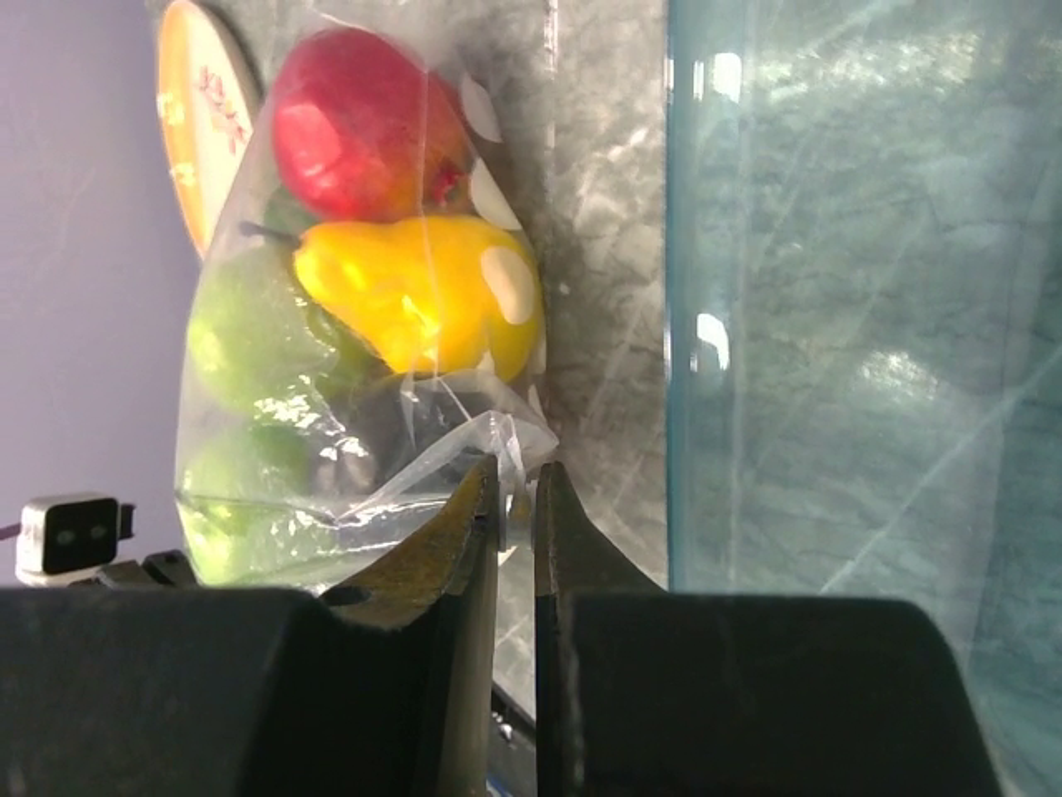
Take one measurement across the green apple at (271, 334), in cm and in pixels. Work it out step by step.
True span ≈ 4.9 cm
Edges: (205, 387), (312, 303)
Span in pixels = sqrt((312 - 205)^2 + (387 - 303)^2) = 136 px
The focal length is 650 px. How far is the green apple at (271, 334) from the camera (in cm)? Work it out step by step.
Distance from the camera = focal length * true span / span in pixels = 650 * 4.9 / 136 = 23.4 cm
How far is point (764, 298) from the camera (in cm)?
19.5
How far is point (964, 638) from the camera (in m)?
0.176
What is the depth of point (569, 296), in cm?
25.6
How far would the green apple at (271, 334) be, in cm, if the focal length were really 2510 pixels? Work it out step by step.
Distance from the camera = focal length * true span / span in pixels = 2510 * 4.9 / 136 = 90.4 cm
